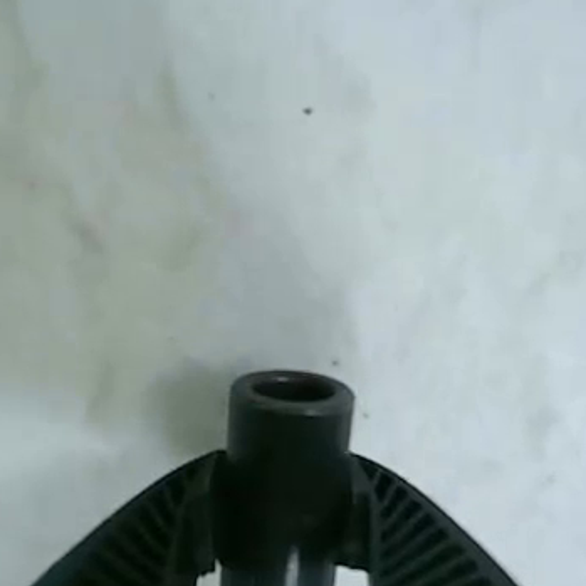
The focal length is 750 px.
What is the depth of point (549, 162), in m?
0.117
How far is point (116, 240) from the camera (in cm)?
12.1
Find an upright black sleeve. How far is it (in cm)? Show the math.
Position in the image: (286, 489)
Edges: (212, 498), (370, 498)
Apparent size = 370 − 212 = 158 px
True size ≈ 2.4 cm
Depth = focal length × true size ÷ apparent size = 750 × 2.4 ÷ 158 = 11.4 cm
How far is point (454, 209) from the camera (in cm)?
11.9
